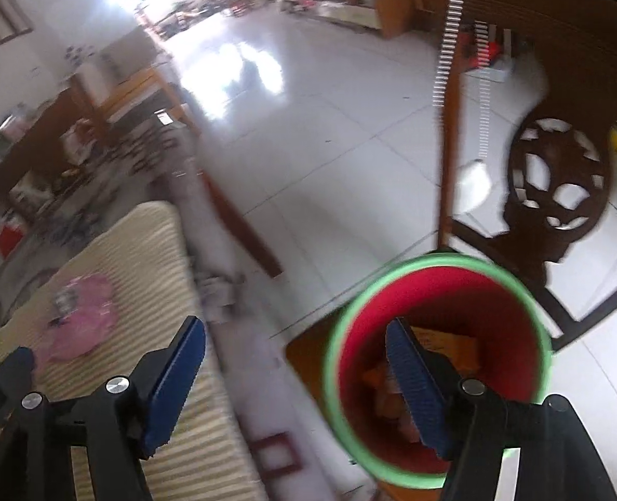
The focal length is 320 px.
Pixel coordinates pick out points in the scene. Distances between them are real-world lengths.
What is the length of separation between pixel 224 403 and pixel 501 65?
202.0 cm

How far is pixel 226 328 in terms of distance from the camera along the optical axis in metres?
0.298

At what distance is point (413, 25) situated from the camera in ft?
6.347

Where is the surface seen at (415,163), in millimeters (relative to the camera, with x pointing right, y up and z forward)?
(463, 371, 1292)

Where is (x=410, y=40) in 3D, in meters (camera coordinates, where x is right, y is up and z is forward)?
(0.759, 1.520, 1.876)

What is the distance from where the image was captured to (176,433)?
0.245 metres

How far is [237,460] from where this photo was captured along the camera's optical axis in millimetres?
218

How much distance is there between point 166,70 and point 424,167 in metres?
2.204

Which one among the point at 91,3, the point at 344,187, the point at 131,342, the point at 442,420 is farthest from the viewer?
the point at 91,3

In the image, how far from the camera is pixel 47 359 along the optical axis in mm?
258

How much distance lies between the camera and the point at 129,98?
1.659m

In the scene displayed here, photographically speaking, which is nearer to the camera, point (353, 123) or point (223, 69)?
point (353, 123)

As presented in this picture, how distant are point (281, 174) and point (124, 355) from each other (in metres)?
1.301

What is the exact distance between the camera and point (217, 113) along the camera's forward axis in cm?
209.9

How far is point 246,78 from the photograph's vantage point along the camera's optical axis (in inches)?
89.58

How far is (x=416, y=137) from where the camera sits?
1.368 metres

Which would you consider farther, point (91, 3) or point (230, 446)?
point (91, 3)

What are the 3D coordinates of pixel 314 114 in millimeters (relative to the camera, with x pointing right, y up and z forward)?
(39, 769, 1698)

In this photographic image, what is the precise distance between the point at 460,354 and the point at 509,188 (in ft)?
0.828

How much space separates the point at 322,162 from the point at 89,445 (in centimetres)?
149.1

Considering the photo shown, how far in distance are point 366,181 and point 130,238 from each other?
107.8cm

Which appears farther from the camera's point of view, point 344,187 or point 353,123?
point 353,123

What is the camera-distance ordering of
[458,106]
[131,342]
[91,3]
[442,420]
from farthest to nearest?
[91,3], [458,106], [131,342], [442,420]
